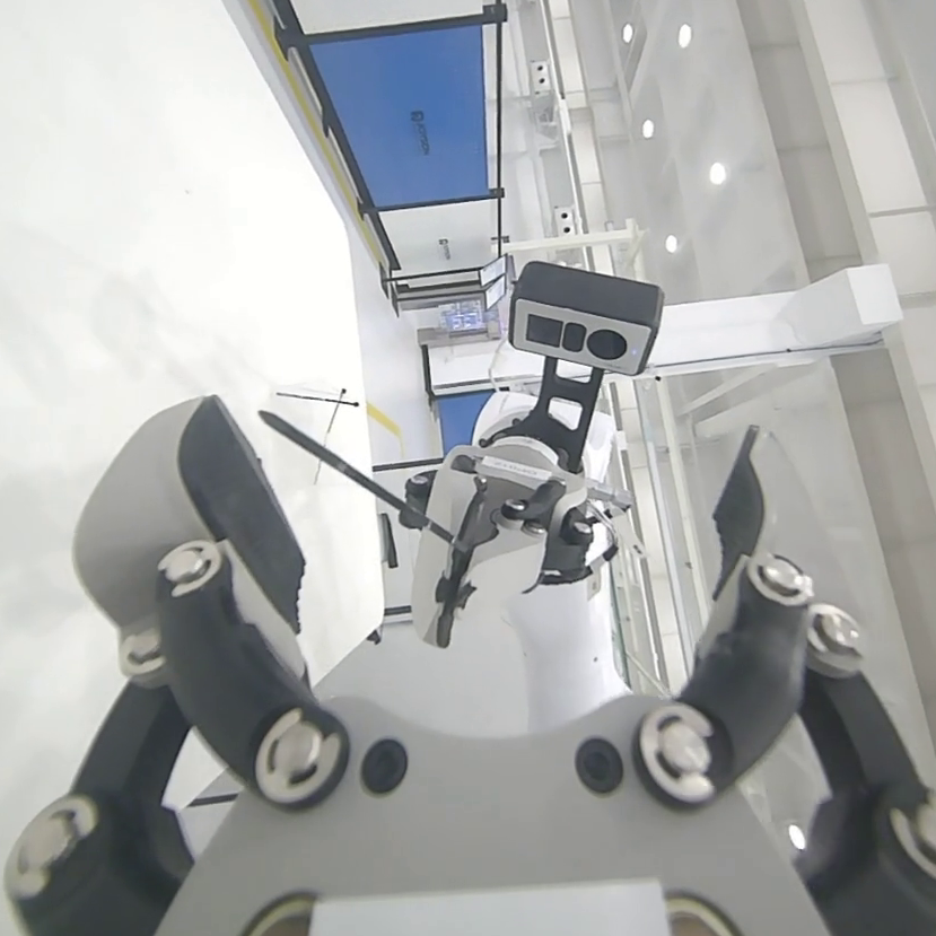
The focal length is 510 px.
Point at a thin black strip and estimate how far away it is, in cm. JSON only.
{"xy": [492, 11], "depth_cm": 217.5}
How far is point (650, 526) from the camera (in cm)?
569.2
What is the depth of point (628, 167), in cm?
553.4
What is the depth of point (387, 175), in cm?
306.7
